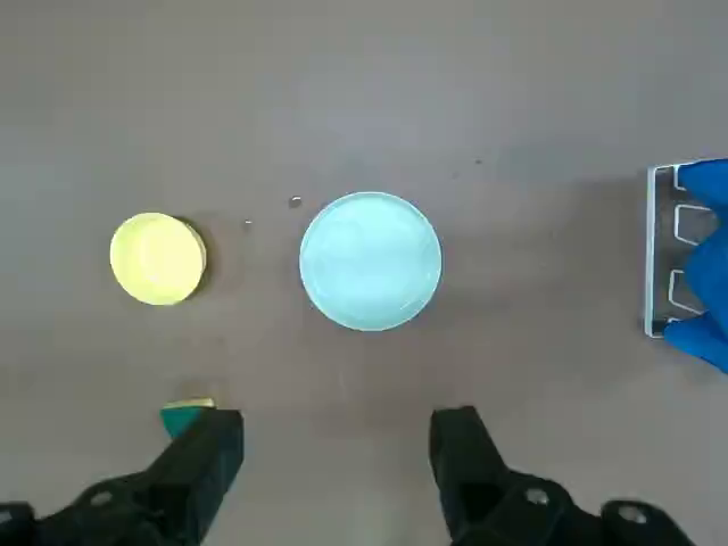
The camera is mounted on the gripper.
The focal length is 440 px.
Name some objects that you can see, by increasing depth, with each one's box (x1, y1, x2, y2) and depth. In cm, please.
light blue plate: [299, 192, 441, 331]; 58.7 cm
yellow cup: [110, 213, 206, 305]; 59.3 cm

